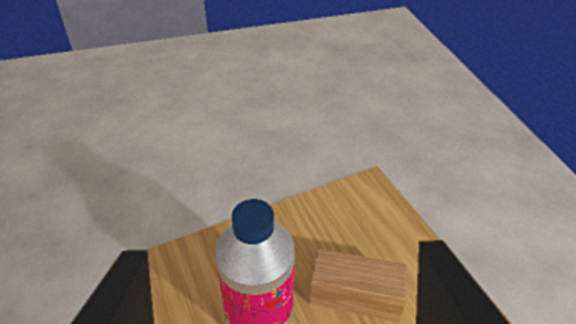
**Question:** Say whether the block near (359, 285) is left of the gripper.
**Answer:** No.

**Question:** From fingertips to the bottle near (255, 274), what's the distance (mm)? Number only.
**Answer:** 239

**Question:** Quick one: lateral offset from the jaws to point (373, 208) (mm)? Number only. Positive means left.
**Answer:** -100

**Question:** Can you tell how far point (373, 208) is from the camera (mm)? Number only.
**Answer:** 503

